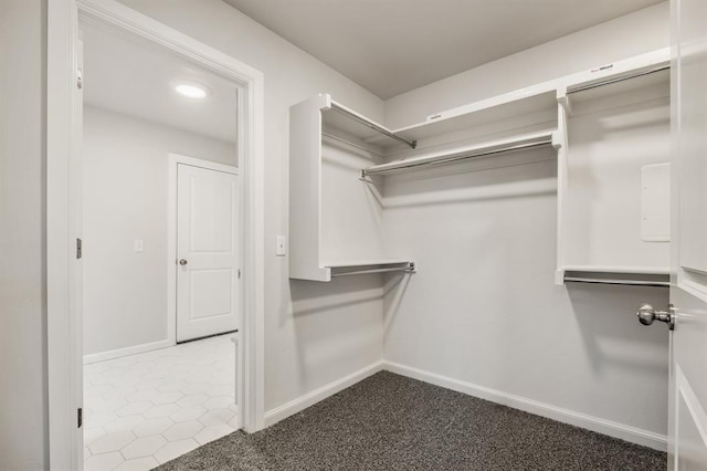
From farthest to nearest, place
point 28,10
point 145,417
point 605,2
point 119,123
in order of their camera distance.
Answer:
1. point 119,123
2. point 145,417
3. point 605,2
4. point 28,10

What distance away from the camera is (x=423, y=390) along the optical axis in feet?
8.23

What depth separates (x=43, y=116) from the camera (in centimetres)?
128

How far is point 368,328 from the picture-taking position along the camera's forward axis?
2.83 metres

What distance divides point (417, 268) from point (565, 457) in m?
1.46

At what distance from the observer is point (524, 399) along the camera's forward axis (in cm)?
222

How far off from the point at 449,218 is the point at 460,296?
596mm

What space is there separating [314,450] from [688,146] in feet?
6.29

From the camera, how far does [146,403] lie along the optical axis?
2.36m

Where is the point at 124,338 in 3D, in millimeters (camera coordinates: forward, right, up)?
(3363, -2281, -1028)

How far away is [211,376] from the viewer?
2.85 meters

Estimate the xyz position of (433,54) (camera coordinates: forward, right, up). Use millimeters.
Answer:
(2332, 553, 1246)

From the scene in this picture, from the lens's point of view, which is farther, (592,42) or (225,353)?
(225,353)

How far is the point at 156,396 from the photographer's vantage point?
247cm

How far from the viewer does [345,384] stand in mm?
2559

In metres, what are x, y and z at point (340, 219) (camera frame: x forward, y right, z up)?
(2.59, -0.10, 0.12)

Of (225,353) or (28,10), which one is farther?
(225,353)

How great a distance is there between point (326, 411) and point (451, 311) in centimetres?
115

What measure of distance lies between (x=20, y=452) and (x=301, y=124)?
1.95 m

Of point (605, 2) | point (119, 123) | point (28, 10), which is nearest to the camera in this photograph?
point (28, 10)

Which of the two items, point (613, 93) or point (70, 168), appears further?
point (613, 93)

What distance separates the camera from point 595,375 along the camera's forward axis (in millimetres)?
1980

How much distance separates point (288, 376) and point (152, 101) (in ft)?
8.96
